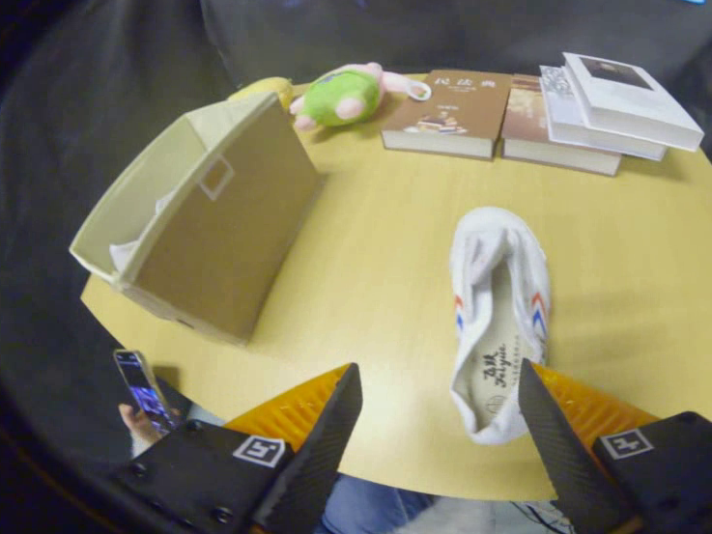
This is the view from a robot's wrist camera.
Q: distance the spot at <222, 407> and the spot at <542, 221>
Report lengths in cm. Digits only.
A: 46.3
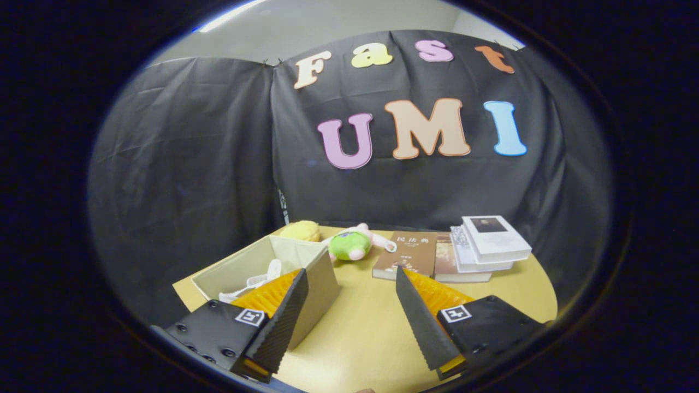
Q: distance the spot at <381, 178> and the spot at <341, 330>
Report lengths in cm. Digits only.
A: 74.0
